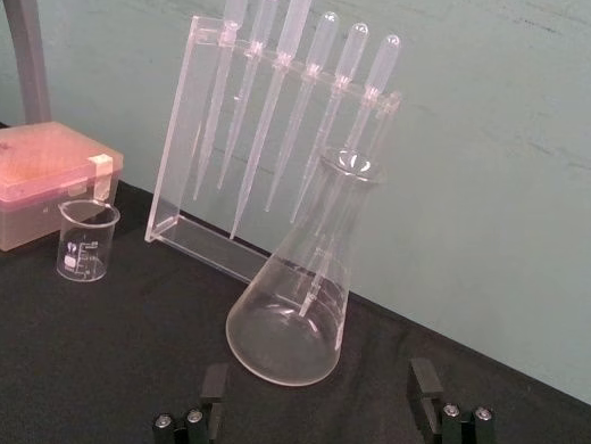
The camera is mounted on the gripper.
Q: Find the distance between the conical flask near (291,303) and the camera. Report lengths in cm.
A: The depth is 30.1 cm.
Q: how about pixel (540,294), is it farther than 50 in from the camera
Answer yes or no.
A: No.
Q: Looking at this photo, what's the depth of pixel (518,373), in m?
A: The camera is 0.402 m from pixel (518,373).
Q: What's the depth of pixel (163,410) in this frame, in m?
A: Approximately 0.255 m.
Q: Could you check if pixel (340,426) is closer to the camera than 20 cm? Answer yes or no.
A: No.
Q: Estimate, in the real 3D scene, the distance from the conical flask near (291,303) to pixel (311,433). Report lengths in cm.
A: My estimate is 8.1 cm.
